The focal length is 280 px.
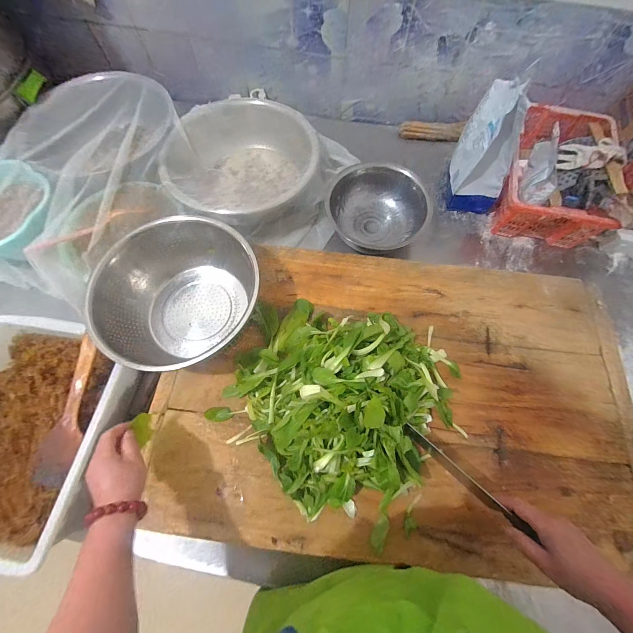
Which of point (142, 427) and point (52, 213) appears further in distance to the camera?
point (52, 213)

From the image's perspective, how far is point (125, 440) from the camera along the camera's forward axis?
1.361 feet

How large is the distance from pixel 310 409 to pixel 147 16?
1119mm

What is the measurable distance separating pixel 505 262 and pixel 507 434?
43.9 centimetres

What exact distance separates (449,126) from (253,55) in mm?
608

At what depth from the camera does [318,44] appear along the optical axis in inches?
30.33

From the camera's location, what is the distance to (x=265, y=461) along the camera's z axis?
50.4 centimetres

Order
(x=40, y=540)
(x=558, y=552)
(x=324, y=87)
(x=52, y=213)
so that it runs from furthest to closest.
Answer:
1. (x=324, y=87)
2. (x=52, y=213)
3. (x=40, y=540)
4. (x=558, y=552)

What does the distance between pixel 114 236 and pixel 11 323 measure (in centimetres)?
26.1

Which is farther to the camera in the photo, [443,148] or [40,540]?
[443,148]

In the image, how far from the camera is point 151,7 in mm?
754

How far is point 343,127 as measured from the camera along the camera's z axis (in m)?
0.97

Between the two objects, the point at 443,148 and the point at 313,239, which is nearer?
the point at 313,239

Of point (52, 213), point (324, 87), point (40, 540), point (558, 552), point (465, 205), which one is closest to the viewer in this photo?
point (558, 552)

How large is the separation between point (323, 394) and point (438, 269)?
1.329 ft

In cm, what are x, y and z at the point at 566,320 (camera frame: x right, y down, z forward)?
(53.1, 0.9, 59.9)

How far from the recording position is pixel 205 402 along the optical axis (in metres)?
0.54

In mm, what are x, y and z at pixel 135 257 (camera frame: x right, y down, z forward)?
(-357, -116, 556)

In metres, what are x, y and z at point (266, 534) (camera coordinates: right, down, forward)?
(-0.082, 0.356, 0.460)

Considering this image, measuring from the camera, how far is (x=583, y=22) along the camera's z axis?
666mm

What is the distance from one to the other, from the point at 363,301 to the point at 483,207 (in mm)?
461

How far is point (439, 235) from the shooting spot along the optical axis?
783 mm

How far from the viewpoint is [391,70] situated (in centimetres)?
79.3
